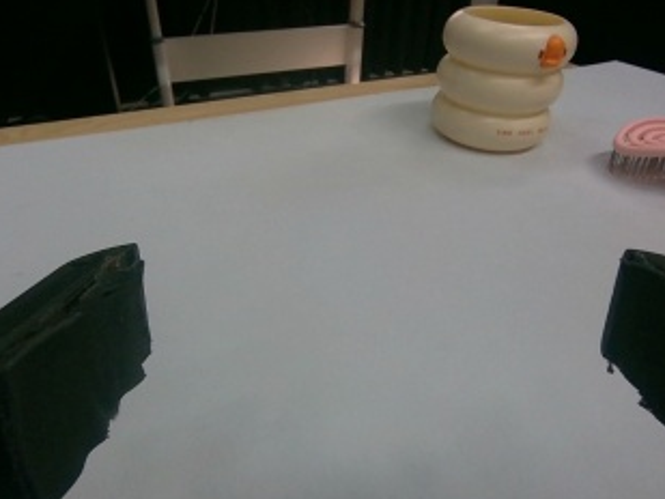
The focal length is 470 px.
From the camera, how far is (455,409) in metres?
0.19

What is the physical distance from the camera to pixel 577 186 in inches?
13.95

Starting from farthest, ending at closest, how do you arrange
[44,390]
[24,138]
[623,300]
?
[24,138], [623,300], [44,390]

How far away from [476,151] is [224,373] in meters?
0.29

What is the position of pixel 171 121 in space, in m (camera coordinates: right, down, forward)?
(-0.155, -0.123, 0.445)

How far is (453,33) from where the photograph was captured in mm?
367

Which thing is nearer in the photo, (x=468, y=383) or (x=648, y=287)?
(x=648, y=287)

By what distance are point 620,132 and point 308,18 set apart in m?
1.89

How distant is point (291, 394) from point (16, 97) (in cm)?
187.8

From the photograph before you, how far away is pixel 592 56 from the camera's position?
4.133 feet

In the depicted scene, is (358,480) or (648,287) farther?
(358,480)

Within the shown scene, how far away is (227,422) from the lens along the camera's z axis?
7.29 inches

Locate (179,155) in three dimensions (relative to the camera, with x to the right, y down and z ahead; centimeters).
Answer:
(-12.1, -7.4, 36.9)

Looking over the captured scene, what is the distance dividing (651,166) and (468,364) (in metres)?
0.27

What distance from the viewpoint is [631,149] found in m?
0.36

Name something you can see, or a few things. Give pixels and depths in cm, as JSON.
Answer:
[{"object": "holder", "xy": [504, 76], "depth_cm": 35.5}]

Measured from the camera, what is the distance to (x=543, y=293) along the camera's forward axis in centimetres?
25.4

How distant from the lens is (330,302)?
24.2cm
